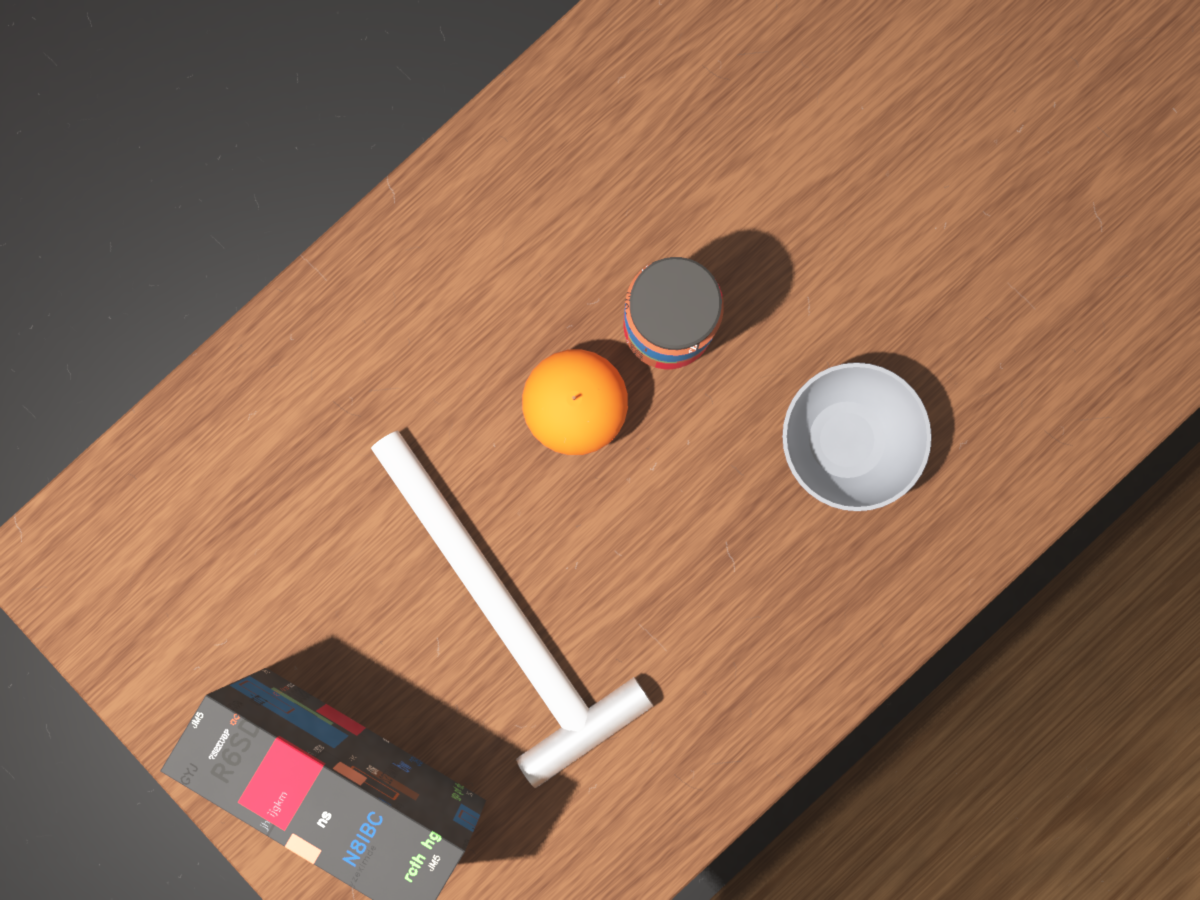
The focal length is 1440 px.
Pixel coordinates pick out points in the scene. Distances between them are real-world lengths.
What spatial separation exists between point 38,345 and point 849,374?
4.275 feet

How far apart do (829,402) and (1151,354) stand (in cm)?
25.8

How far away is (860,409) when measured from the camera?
3.711 ft

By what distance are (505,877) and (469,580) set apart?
0.234 metres

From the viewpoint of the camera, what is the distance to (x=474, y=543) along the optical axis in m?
1.117

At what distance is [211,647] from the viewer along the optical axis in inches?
44.47

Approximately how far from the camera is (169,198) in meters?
1.990

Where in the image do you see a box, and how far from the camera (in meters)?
(326, 788), 0.955 meters

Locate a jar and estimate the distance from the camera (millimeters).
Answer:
[672, 312], 1012 millimeters

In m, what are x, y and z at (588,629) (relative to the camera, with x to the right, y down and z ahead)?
(-0.009, 0.140, 1.129)

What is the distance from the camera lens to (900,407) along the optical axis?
1113 millimetres

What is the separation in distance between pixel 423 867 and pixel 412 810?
0.040 m

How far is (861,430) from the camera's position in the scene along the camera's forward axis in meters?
1.131

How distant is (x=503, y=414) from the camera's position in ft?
3.729

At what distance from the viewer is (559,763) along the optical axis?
1100mm

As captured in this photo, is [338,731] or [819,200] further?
[819,200]

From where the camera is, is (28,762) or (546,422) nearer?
(546,422)

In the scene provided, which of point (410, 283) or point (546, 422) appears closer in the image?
point (546, 422)

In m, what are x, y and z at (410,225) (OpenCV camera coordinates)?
(-0.150, -0.178, 1.144)
